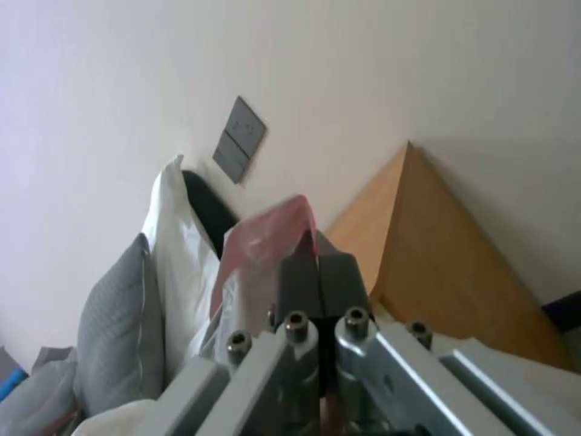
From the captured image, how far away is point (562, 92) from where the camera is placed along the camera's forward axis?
451 millimetres

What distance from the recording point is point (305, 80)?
2.019ft

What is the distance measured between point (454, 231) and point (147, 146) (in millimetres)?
844

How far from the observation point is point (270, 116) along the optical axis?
0.687 m

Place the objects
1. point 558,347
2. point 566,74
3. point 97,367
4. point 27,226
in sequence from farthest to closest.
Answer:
point 27,226
point 97,367
point 558,347
point 566,74

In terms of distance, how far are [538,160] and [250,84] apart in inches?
22.29

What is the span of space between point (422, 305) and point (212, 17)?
1.969ft

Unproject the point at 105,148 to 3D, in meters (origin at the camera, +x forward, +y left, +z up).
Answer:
(0.991, 0.630, 0.183)

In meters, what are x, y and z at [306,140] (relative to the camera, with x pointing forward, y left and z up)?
(0.676, -0.033, 0.137)

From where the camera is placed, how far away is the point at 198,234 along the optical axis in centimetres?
79.1

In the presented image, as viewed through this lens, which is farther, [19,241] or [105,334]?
[19,241]

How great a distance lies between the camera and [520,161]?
0.515m

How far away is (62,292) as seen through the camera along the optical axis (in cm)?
138.4

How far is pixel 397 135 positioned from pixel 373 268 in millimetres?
294

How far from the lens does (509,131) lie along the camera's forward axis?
0.501 meters

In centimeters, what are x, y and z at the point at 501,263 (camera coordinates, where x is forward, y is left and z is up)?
(58.1, -41.5, -6.5)

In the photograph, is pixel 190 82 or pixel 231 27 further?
pixel 190 82

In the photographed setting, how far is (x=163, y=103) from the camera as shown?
0.805 metres

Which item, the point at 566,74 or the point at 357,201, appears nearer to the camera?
the point at 566,74

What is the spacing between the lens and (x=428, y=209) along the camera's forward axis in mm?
495

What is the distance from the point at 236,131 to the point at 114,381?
20.12 inches

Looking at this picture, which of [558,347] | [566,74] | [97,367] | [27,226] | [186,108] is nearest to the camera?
[566,74]

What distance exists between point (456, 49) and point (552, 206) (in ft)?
0.911
